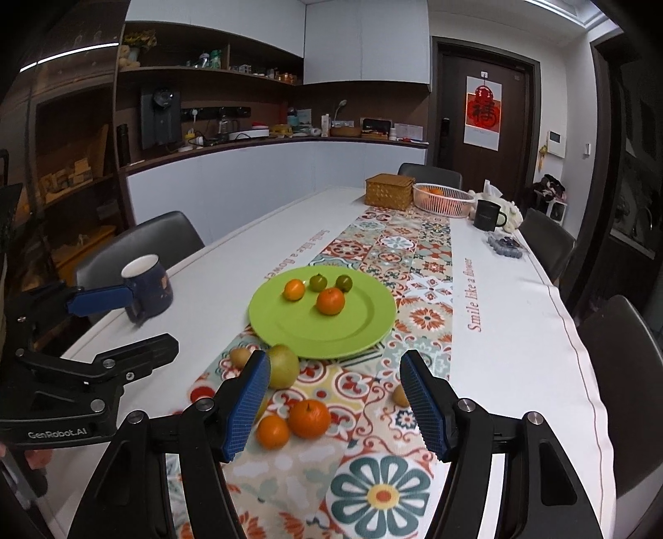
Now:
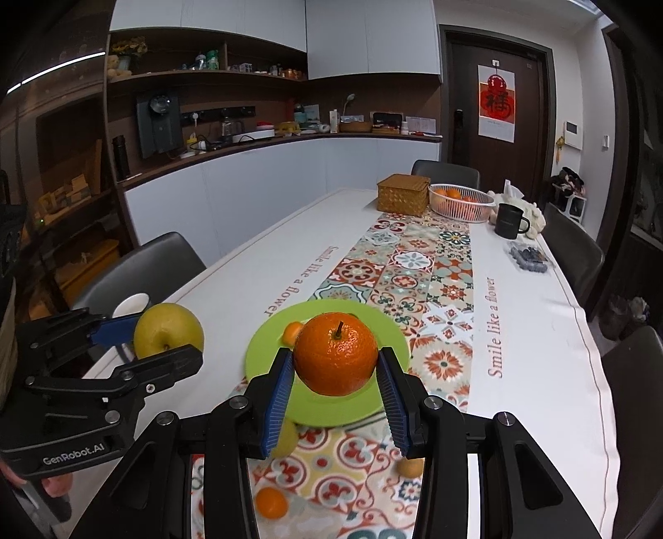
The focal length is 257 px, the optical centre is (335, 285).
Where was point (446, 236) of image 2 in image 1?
[428, 226]
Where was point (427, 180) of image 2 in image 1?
[411, 179]
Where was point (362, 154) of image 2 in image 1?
[351, 158]
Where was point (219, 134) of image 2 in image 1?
[215, 131]
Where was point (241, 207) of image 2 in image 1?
[234, 201]
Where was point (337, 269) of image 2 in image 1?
[329, 247]
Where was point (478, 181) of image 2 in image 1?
[460, 183]
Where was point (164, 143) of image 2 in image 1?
[164, 136]
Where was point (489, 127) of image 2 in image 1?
[475, 136]
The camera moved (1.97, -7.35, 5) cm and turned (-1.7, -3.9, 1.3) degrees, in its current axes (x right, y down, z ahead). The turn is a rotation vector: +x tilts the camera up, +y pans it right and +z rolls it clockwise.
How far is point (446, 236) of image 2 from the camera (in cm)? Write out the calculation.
Match in image 1: (428, 226)
Lens distortion: too large to triangulate
Estimated depth ≈ 67.2 cm
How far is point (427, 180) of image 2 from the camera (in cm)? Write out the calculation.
Match in image 1: (411, 179)
Lens distortion: too large to triangulate
Estimated depth ≈ 87.1 cm
